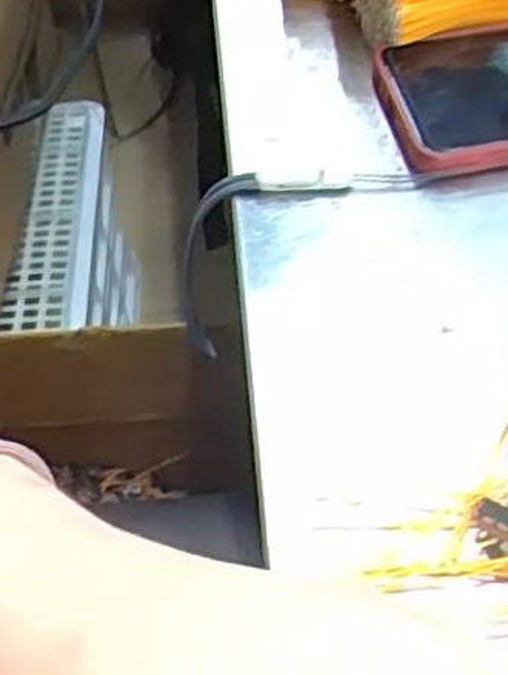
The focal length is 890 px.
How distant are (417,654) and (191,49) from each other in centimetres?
147.6

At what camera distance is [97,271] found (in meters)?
1.00

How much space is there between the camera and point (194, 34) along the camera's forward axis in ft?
4.91

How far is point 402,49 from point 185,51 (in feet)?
4.05

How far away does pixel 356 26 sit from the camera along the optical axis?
415mm

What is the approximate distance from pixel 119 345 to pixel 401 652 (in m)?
0.60

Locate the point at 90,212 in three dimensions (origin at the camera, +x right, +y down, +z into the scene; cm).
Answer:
(-18.5, -14.1, 99.5)

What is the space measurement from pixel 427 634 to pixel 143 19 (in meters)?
1.45

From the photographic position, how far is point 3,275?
0.85m

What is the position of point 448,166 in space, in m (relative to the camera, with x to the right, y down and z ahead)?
(0.076, -0.067, 0.342)

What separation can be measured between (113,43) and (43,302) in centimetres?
87.9

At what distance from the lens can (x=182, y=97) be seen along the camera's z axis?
1603 millimetres

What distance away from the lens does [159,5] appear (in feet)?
4.69

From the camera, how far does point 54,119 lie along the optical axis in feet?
3.45

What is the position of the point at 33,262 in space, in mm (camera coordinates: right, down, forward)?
(-232, -80, 933)

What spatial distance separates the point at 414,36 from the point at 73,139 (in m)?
0.72

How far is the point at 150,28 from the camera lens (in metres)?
1.52

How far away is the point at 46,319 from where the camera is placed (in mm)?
897
